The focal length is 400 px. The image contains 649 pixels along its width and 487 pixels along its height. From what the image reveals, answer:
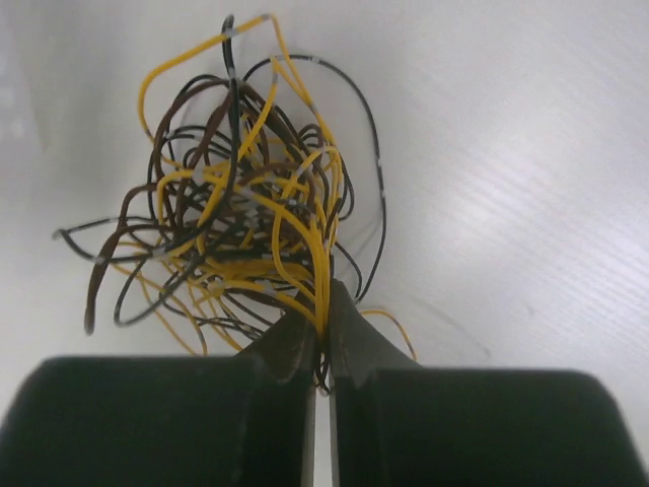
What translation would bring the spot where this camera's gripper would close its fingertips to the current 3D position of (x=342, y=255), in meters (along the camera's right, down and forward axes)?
(0.008, -0.015, 0.019)

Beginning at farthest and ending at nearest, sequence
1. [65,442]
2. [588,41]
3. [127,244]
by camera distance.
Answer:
1. [127,244]
2. [588,41]
3. [65,442]

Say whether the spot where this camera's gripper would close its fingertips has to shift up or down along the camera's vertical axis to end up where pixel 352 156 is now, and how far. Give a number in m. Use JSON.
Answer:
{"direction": "up", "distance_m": 0.053}

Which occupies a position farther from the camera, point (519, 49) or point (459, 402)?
point (519, 49)

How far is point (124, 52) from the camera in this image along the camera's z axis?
147 mm

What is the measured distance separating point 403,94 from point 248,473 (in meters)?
0.135

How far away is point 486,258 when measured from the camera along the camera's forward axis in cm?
16.3

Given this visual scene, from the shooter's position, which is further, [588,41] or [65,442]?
[588,41]

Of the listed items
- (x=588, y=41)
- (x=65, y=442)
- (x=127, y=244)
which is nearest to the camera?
(x=65, y=442)

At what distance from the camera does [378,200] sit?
158 millimetres

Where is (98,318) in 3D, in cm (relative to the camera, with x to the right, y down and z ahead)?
(-11.1, 3.4, 19.3)

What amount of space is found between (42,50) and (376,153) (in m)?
0.133

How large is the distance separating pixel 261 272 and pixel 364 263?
0.045 meters

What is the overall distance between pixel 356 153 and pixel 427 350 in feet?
0.311

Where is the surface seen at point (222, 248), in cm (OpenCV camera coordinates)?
(-3.9, 0.0, 15.0)

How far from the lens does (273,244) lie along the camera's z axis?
0.462ft

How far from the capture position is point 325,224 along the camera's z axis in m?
0.144

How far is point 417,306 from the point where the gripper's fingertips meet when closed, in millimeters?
49

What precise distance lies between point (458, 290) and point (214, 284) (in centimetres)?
10.2

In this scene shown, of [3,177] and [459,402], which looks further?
[3,177]

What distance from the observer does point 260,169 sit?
0.137m

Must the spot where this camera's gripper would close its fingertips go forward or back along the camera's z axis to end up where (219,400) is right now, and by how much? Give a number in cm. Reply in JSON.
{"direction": "back", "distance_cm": 11.7}

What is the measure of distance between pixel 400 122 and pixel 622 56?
7.6 centimetres

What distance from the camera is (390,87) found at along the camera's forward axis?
142mm

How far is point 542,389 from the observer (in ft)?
0.106

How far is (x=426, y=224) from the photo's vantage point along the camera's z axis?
0.160m

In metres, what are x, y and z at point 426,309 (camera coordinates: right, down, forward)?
(0.044, 0.027, 0.174)
